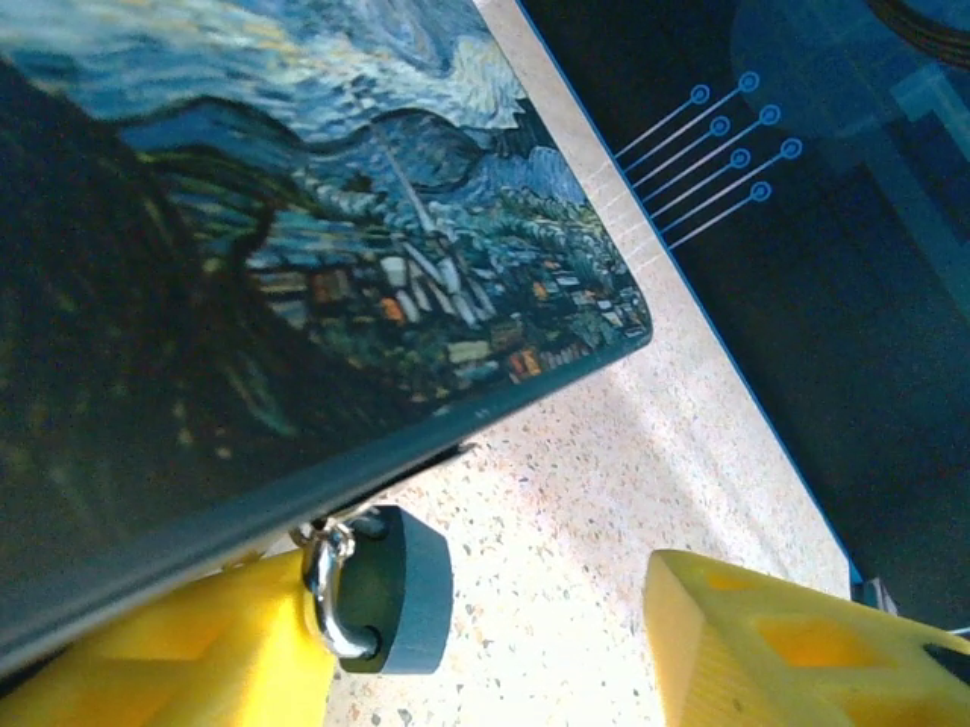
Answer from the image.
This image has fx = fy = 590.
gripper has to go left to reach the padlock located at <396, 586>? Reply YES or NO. YES
